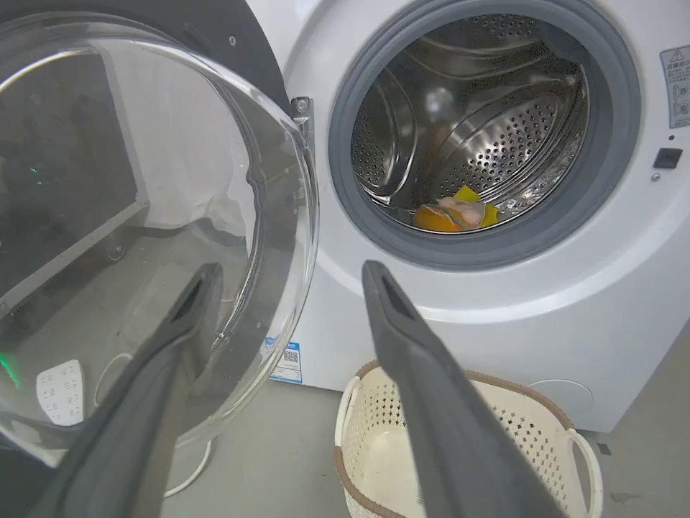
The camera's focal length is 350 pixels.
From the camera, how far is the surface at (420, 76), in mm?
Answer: approx. 709 millimeters
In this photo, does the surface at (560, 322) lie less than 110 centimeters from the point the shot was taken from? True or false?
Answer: true
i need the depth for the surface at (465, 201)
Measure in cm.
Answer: approx. 75 centimeters
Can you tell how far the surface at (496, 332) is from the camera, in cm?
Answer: approx. 54 centimeters
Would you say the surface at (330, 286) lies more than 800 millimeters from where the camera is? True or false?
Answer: false
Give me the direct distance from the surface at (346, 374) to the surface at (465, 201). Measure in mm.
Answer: approx. 419 millimeters
